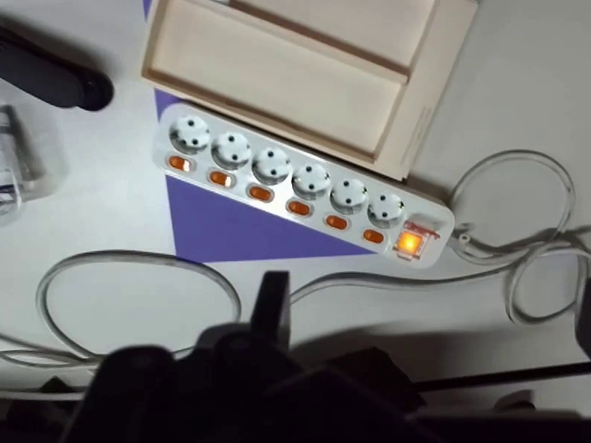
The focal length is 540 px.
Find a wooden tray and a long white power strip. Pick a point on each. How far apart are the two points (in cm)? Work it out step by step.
Wooden tray: at (274, 75), depth ≈ 54.8 cm
Long white power strip: at (287, 188), depth ≈ 55.0 cm
Offset in the image plane ≈ 11.5 cm
Depth offset = 55.0 - 54.8 = 0.2 cm
Total distance = √(offset in the image plane² + depth offset²) = √(11.5² + 0.2²) = 11.5 cm
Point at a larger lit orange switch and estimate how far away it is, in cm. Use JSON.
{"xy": [410, 242], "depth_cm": 57.4}
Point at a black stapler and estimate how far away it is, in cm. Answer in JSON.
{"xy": [35, 67], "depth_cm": 50.6}
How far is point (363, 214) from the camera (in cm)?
56.4
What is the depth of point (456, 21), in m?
0.534
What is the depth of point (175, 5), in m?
0.523
